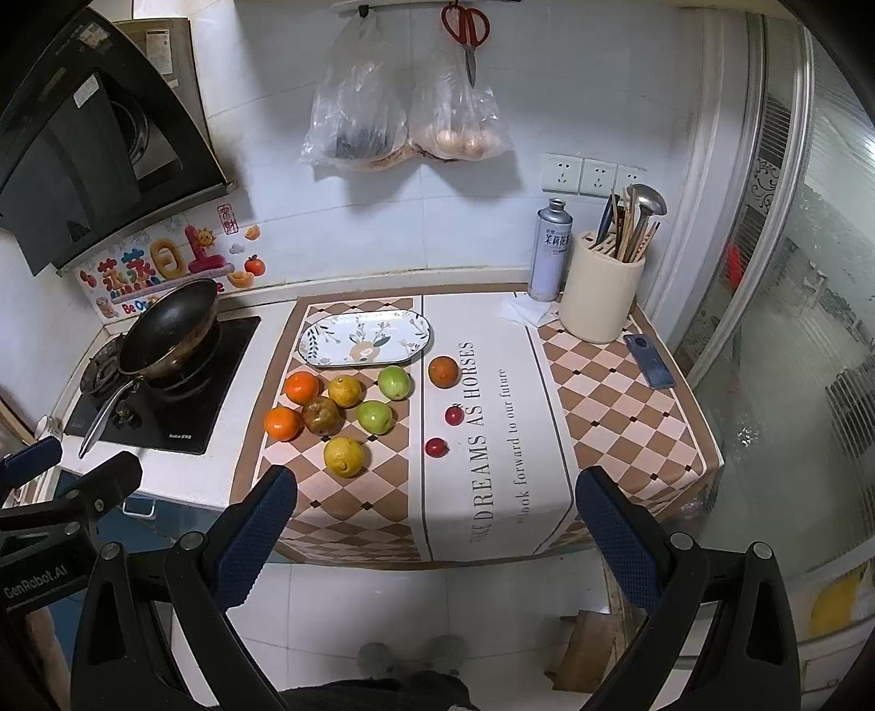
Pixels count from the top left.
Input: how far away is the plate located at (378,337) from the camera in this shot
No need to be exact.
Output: The plate located at (378,337) sits about 70 cm away.
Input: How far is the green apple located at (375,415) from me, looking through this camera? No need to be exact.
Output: Its depth is about 53 cm.
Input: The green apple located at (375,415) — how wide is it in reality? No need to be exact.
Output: I'd estimate 6 cm.
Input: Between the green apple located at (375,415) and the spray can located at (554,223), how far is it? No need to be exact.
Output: 51 cm
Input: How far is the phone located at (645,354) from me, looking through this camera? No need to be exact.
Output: Maybe 63 cm.
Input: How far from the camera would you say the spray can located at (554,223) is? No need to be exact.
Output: About 62 cm.
